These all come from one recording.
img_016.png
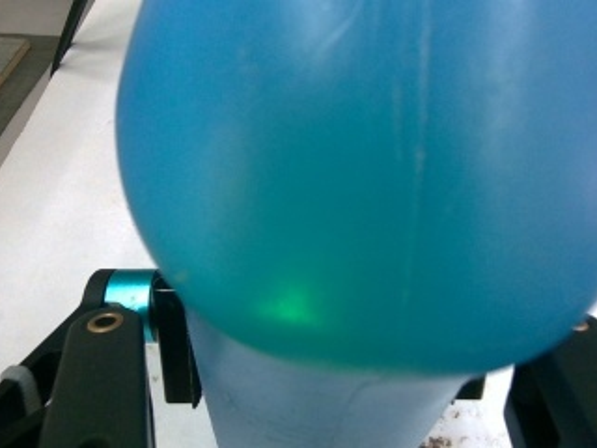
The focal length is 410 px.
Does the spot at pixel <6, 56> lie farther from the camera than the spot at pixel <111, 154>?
yes

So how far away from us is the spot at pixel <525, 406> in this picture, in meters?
roughly 0.072 metres

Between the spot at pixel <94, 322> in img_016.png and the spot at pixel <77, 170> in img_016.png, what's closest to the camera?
the spot at pixel <94, 322> in img_016.png

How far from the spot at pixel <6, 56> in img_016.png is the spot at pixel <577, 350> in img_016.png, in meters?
roughly 1.847 metres

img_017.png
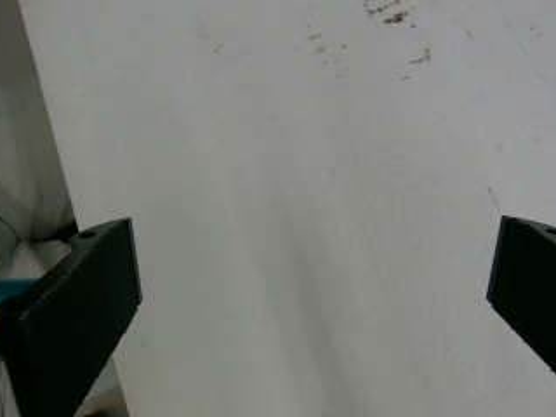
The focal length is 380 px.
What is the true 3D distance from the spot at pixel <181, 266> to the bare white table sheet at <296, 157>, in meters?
roughly 0.095 metres

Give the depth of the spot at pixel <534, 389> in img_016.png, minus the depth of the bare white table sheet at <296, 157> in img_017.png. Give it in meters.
-0.162 metres

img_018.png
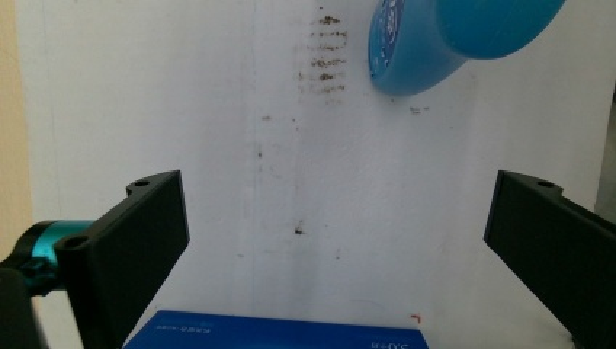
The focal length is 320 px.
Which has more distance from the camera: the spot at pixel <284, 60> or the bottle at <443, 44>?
the spot at pixel <284, 60>

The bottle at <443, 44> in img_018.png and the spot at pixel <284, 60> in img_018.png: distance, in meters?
roughly 0.161 metres

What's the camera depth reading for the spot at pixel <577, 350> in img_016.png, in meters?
roughly 0.070 metres

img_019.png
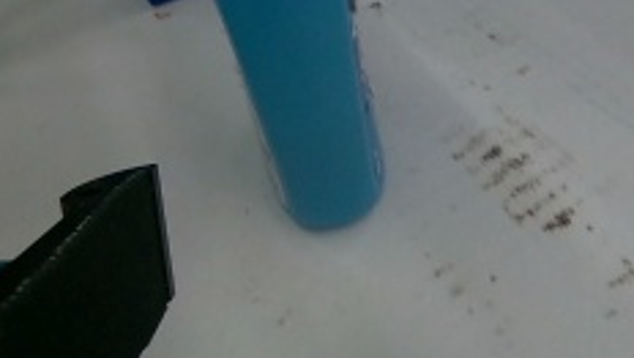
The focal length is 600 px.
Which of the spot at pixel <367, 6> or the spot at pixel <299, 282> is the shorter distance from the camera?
the spot at pixel <299, 282>

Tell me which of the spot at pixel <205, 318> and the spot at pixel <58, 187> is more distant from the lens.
the spot at pixel <58, 187>

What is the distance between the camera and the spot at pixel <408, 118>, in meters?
roughly 0.291 metres

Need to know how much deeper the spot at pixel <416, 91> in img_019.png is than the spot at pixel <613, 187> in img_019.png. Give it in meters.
roughly 0.057 metres

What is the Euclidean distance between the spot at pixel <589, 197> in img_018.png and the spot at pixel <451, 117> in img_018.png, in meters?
roughly 0.141 metres

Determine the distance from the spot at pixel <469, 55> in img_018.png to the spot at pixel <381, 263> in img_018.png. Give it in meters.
roughly 0.205 metres

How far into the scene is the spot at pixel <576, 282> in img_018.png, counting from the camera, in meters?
roughly 0.069 metres

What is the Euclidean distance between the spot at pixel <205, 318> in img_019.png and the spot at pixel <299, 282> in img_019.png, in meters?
roughly 0.038 metres

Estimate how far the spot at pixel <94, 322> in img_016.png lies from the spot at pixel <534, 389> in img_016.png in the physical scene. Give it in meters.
roughly 0.077 metres

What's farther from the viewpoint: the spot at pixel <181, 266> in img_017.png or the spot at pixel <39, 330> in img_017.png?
the spot at pixel <181, 266> in img_017.png

